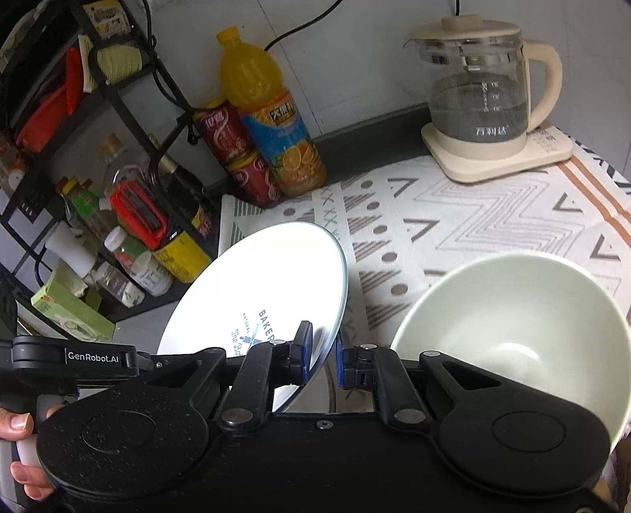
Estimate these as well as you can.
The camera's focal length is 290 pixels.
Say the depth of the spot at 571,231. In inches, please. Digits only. 9.8
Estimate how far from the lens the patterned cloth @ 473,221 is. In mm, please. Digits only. 313
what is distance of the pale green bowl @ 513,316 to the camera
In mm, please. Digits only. 174
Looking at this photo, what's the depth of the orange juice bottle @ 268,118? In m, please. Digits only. 0.356
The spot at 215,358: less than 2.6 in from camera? no
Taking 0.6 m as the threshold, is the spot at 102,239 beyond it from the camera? no
